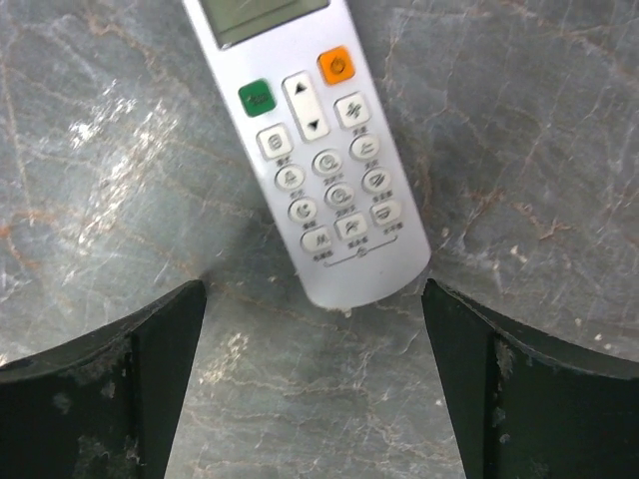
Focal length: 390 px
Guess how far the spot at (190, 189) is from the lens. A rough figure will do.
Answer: Roughly 15 cm
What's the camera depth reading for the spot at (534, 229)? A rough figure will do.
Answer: Roughly 16 cm
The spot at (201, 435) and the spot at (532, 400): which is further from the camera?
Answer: The spot at (201, 435)
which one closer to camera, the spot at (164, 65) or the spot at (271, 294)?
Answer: The spot at (164, 65)
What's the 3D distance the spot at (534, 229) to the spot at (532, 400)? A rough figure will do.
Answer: Roughly 10 cm
